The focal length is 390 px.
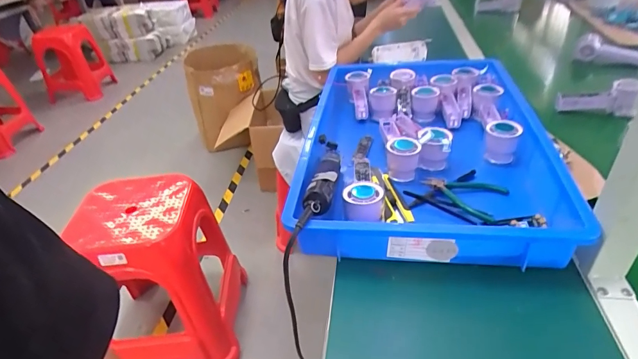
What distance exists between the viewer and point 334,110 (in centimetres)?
94.4

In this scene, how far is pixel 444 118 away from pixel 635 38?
774 mm

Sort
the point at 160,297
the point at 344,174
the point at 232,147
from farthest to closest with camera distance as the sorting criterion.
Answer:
the point at 232,147
the point at 160,297
the point at 344,174

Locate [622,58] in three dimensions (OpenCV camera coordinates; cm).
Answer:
(80.8, -32.4, 104.2)

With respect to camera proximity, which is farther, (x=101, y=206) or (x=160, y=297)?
(x=160, y=297)

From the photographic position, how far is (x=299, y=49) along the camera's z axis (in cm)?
120.6

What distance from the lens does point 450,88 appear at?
0.815m

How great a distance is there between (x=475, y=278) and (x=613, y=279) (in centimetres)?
15.9

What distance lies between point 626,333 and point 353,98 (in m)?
0.649

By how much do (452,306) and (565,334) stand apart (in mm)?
116

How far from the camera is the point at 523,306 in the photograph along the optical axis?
1.470ft

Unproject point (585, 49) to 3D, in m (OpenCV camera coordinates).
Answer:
(0.734, -0.361, 1.079)

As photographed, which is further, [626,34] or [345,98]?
[626,34]

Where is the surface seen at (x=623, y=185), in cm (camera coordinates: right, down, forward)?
(31.1, 0.6, 39.9)

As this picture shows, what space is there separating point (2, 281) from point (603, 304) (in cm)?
56.0

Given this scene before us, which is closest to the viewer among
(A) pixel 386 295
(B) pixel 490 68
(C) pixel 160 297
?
(A) pixel 386 295

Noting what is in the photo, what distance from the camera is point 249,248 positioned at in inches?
75.94

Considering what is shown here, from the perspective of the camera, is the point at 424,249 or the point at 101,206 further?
the point at 101,206

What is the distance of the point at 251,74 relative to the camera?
2.584 metres

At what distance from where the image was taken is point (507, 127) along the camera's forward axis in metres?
0.645

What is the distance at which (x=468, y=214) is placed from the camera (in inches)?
22.75

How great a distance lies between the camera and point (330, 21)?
3.510ft

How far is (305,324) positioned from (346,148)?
62.7 cm
